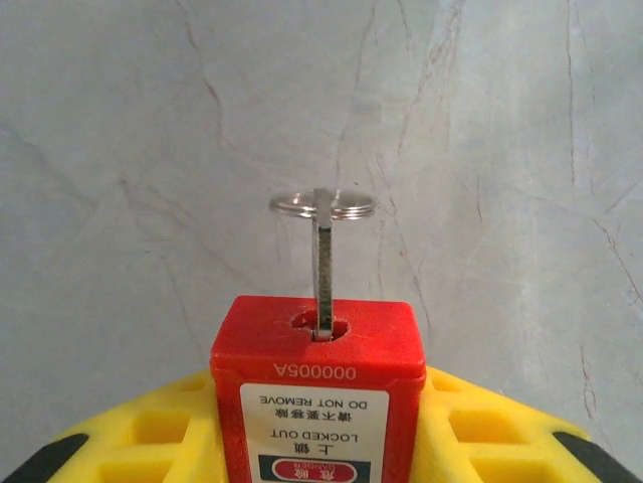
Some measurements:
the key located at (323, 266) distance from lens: 7.6 cm
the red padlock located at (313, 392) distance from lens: 6.8 cm
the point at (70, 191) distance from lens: 16.9 cm
